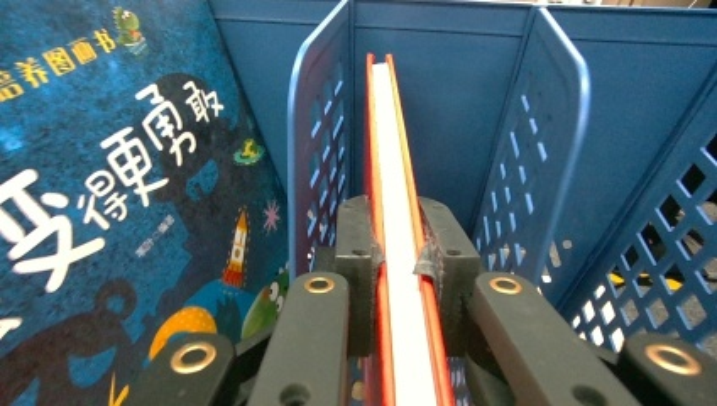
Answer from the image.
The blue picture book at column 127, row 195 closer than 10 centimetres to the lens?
nope
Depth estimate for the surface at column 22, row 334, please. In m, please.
Depth: 0.106 metres.
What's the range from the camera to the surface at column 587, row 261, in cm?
Looks like 24.1 centimetres.
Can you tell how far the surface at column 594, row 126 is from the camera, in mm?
Maybe 182 millimetres.
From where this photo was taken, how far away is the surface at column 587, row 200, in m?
0.212 metres or so.
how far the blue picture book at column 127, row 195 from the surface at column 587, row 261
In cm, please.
About 26.4 centimetres apart.
